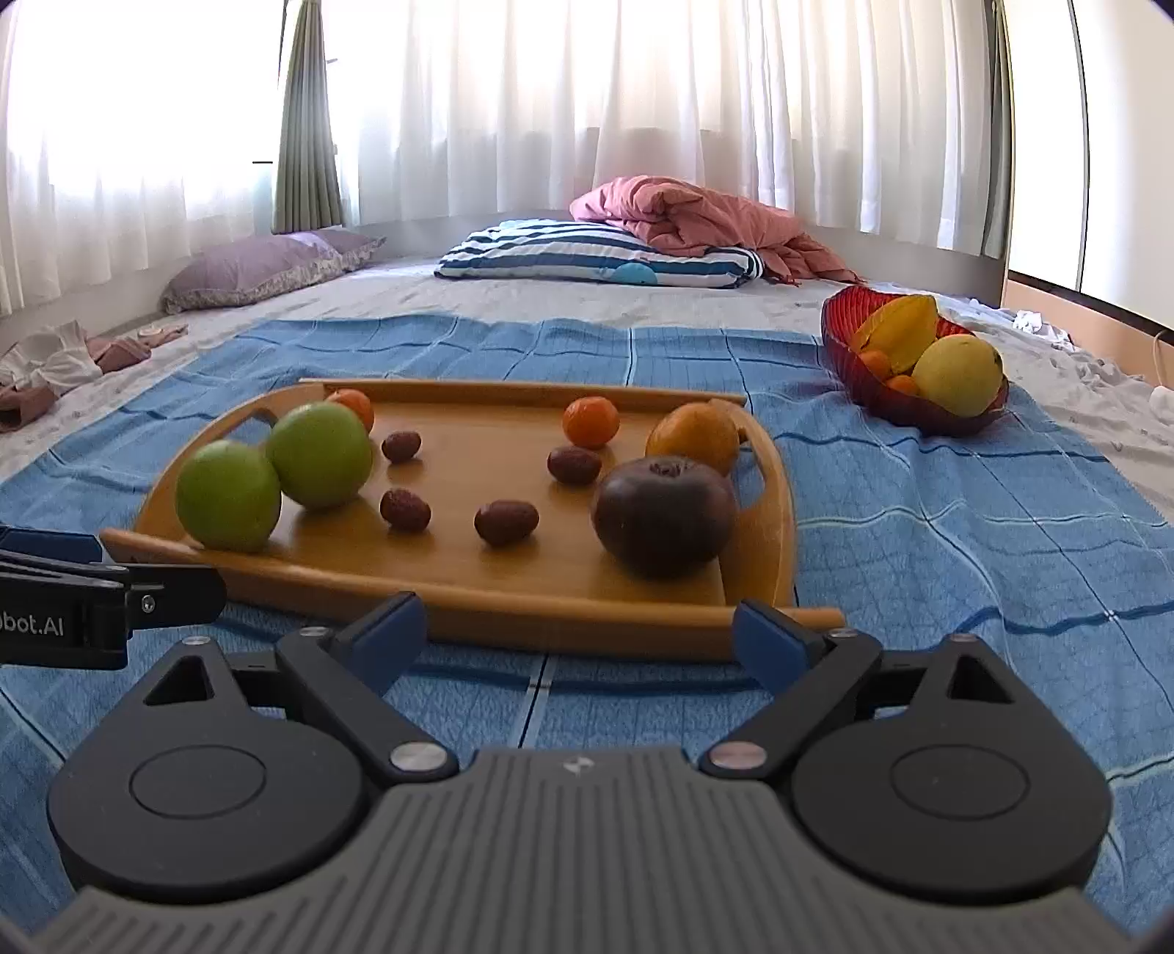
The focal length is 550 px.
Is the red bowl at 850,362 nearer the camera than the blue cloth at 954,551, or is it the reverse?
The blue cloth.
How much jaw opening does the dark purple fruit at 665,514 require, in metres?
0.063m.
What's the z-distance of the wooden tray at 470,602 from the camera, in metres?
0.202m.
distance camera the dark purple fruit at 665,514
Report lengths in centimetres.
22.4cm.
